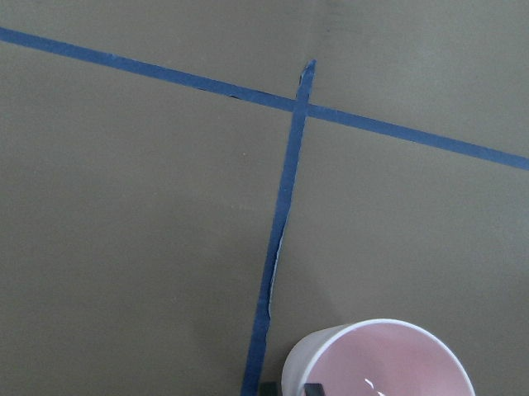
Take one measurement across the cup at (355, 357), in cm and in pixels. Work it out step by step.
Physical size ~ 9.0 cm
Opposite edges: (287, 357), (456, 357)
Size in pixels = 456 - 287 = 169 px
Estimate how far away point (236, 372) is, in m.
0.226
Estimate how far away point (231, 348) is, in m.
0.228
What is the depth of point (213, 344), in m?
0.228
